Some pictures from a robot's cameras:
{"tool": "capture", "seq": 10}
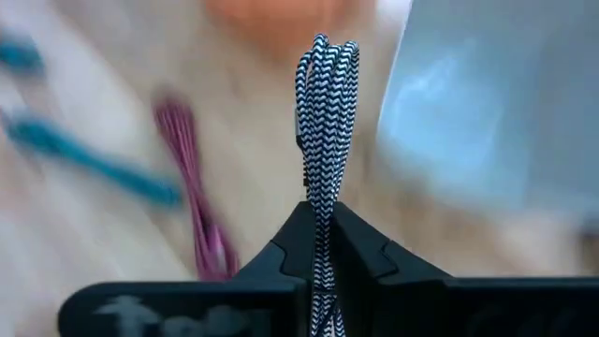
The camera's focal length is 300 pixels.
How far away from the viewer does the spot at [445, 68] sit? 283 millimetres
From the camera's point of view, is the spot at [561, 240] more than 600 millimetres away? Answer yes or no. no
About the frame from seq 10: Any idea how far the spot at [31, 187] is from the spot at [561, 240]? 433 millimetres
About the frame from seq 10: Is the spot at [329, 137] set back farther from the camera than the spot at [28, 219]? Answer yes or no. no
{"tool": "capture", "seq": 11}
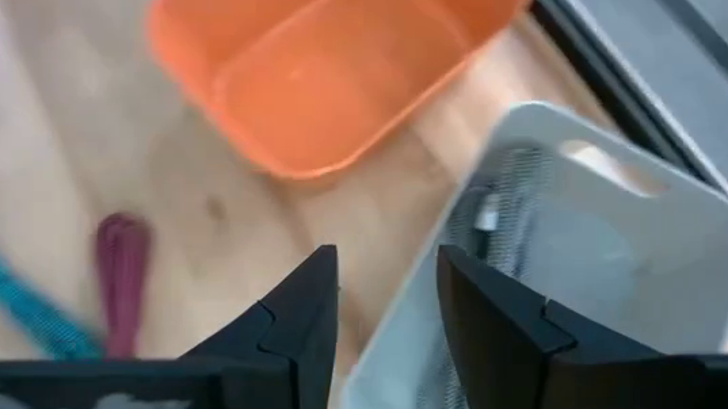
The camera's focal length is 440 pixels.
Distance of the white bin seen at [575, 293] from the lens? 279 millimetres
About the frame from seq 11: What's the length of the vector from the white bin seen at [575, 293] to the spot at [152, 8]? 302 millimetres
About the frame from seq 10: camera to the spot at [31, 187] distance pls 258 millimetres
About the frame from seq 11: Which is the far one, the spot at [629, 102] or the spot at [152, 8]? the spot at [629, 102]
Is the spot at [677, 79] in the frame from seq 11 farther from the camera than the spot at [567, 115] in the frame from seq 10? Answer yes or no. yes
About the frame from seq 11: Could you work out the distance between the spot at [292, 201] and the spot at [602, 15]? 1448 millimetres
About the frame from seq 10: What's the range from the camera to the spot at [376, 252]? 69 millimetres
